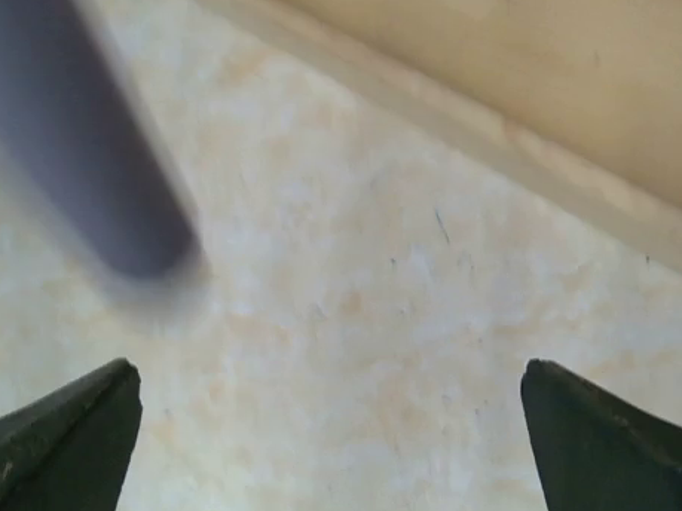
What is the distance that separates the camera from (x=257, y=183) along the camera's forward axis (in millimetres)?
468

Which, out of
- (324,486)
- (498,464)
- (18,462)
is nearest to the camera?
(18,462)

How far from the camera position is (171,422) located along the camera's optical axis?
44.5 cm

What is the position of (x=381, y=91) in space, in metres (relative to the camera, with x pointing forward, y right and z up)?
(0.417, 0.026, 0.105)

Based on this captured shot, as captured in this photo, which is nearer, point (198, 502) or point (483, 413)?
point (483, 413)

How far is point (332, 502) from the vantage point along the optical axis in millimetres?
396

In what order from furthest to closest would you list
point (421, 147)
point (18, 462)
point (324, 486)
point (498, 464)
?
point (421, 147) → point (324, 486) → point (498, 464) → point (18, 462)

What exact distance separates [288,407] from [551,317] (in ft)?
0.580

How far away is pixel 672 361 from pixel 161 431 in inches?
13.05

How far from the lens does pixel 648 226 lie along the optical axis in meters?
0.328

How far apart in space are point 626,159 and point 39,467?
37.0 centimetres

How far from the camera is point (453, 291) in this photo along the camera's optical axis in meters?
0.403

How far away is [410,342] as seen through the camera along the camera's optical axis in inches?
15.92

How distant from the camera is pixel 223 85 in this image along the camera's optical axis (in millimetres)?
497

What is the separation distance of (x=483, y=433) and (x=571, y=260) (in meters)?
0.116

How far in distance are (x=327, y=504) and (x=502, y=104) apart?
0.911 ft

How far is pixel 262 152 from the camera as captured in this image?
472mm

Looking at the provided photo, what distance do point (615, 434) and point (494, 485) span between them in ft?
0.969

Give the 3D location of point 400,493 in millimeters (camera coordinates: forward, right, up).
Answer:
(384, 36, -145)

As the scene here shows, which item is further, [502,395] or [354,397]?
[354,397]

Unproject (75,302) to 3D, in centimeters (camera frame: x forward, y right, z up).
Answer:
(49.6, -20.5, -3.6)

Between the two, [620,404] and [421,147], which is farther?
[421,147]

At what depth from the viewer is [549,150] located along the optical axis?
0.350m
